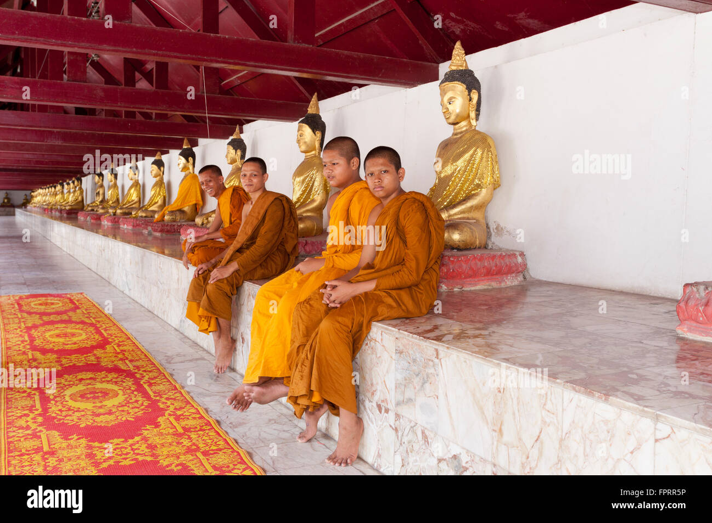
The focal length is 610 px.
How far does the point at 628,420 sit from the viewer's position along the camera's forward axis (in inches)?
57.3

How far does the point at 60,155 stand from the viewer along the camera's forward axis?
11.2 m

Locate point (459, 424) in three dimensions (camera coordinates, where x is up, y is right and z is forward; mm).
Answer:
(-530, 335, 1974)

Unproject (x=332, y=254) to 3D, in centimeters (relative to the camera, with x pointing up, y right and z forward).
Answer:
(3, -11, 289)

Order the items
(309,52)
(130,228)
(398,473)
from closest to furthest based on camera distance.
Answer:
1. (398,473)
2. (309,52)
3. (130,228)

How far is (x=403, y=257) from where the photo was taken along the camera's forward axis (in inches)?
100

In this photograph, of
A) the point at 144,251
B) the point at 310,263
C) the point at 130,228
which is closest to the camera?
the point at 310,263

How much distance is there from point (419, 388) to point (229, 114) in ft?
16.9

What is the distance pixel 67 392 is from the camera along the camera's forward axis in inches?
123

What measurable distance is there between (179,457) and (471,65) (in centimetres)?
345

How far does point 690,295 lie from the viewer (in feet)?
7.48

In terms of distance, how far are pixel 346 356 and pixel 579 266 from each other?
1.95 metres

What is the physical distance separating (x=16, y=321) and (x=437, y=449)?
13.6 ft

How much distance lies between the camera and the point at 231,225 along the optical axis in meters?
4.13

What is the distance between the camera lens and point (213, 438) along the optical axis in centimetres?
255

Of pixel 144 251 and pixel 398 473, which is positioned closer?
pixel 398 473

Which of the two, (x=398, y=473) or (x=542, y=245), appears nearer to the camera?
(x=398, y=473)

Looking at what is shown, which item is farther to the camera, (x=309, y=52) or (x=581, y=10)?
(x=309, y=52)

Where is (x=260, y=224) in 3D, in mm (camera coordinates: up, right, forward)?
(222, -578, 3674)

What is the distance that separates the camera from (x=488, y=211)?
4289 mm

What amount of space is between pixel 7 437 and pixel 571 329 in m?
2.32

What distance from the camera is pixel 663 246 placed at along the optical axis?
3165 mm

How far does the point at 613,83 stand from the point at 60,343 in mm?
3913
